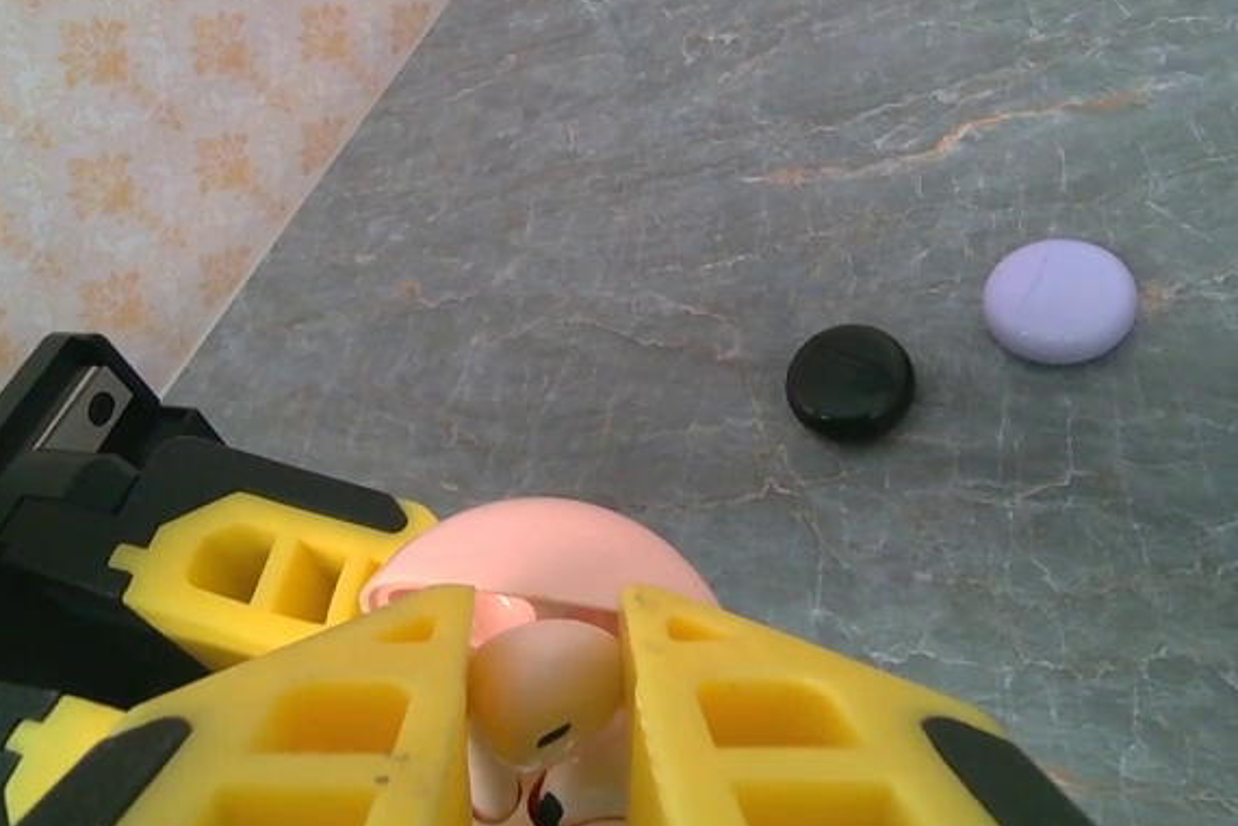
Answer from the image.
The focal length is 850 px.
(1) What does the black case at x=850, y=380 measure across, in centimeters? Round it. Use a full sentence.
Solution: For the black case at x=850, y=380, the width is 5 cm.
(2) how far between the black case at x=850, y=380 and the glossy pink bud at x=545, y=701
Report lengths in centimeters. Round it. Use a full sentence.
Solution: Taking depth into account, the black case at x=850, y=380 and the glossy pink bud at x=545, y=701 are 27 cm apart.
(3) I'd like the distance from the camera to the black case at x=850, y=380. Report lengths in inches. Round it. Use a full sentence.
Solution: Along the camera's viewing axis, the black case at x=850, y=380 is 13 in out.
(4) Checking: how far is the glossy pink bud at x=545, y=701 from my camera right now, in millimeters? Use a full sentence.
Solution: The glossy pink bud at x=545, y=701 has a depth from the camera of 85 mm.
